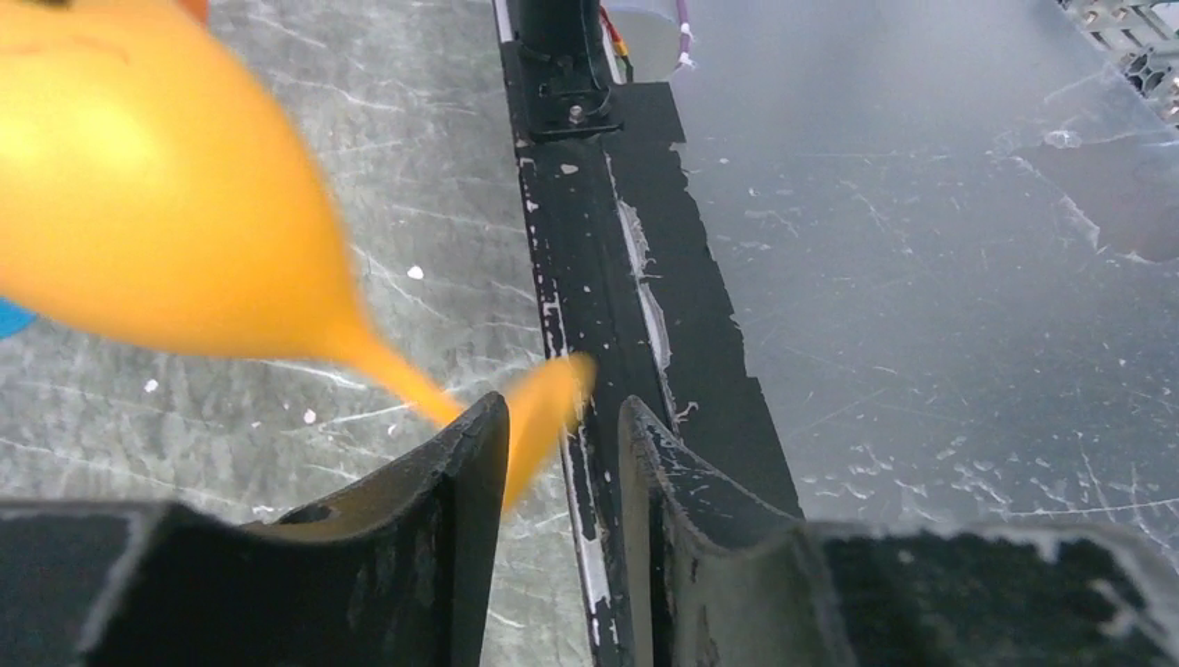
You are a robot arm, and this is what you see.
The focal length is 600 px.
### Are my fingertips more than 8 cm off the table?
Yes

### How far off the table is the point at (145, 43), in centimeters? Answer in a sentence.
It's 23.1 cm up.

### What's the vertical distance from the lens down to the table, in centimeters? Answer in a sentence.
The camera is at 30.9 cm.

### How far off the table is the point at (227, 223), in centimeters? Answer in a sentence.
It's 20.7 cm up.

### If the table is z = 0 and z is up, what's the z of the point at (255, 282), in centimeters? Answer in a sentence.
Its height is 19.4 cm.

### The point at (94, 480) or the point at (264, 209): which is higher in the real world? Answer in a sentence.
It's the point at (264, 209).

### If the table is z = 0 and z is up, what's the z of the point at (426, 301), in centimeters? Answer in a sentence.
Its height is 0.0 cm.

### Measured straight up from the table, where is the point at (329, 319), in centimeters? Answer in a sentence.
It's 17.8 cm up.

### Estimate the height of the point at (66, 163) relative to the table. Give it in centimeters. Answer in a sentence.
Its height is 22.6 cm.

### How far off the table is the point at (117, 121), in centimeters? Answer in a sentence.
Its height is 22.8 cm.

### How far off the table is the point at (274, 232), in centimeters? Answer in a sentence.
Its height is 20.0 cm.

